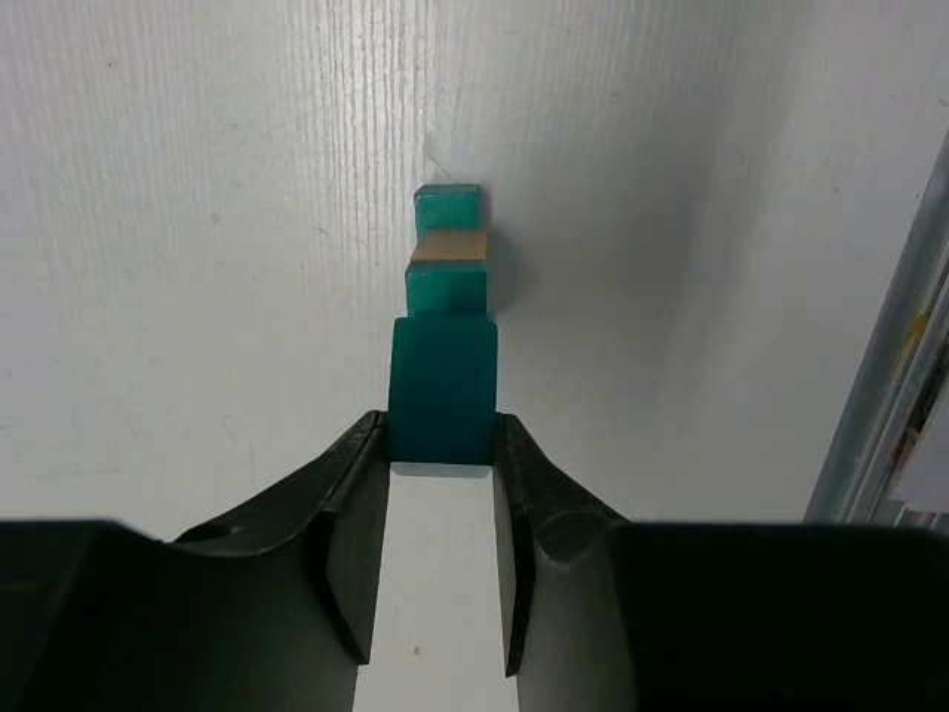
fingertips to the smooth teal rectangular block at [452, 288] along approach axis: 49 millimeters
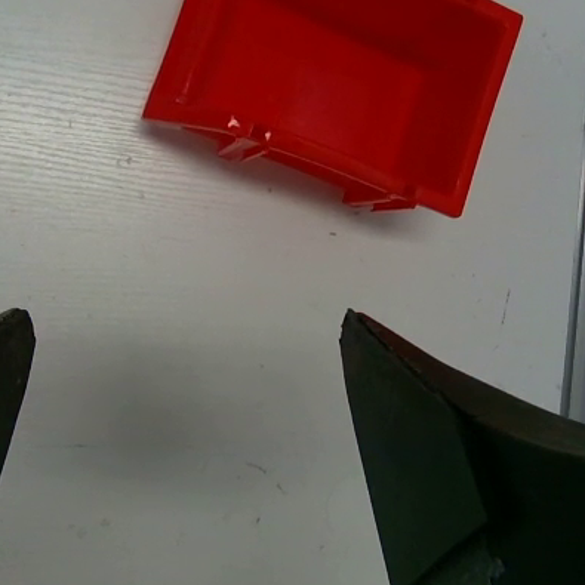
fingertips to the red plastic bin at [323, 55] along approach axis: 260 millimeters
